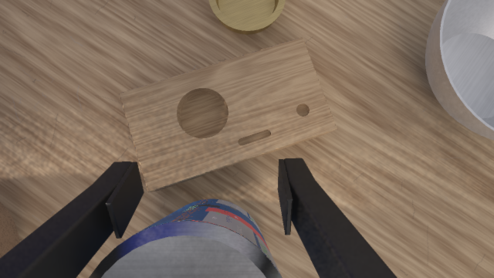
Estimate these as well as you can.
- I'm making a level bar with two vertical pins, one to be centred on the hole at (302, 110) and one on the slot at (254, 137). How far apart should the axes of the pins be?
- About 4 cm.
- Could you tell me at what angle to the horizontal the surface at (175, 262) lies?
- About 0°.
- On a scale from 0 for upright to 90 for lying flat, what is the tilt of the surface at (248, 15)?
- About 90°.
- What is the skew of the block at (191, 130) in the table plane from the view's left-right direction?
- About 19°.
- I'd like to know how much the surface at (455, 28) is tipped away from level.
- About 45°.
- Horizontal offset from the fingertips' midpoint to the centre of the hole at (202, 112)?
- About 4 cm.
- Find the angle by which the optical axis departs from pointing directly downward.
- About 8°.
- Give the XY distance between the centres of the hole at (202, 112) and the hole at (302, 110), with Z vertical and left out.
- About 7 cm.
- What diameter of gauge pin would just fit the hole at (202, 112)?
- About 3 cm.
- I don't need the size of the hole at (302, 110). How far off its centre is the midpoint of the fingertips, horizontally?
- About 7 cm.
